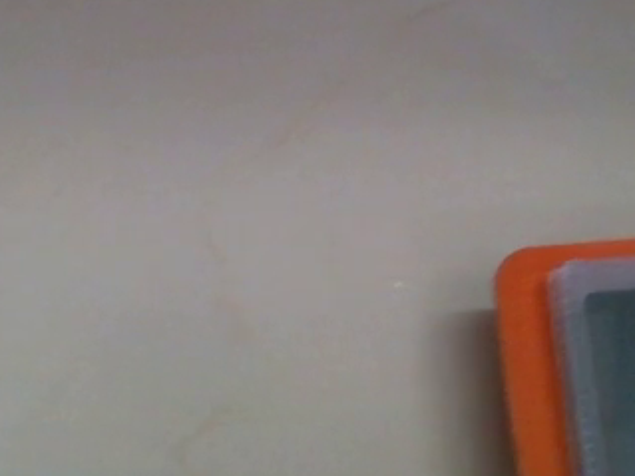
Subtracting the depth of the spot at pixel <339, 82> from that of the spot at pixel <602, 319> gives -0.022 m.
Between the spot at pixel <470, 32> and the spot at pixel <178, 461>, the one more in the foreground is the spot at pixel <178, 461>.
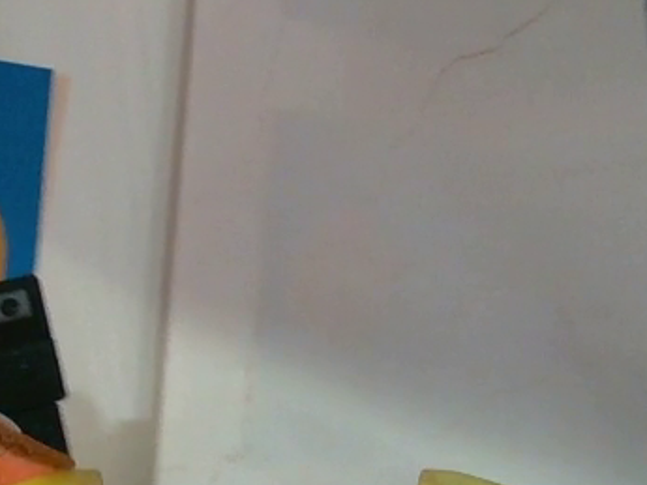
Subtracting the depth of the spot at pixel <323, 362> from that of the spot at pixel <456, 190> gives -0.098 m.
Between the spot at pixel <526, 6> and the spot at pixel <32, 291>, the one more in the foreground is the spot at pixel <32, 291>.
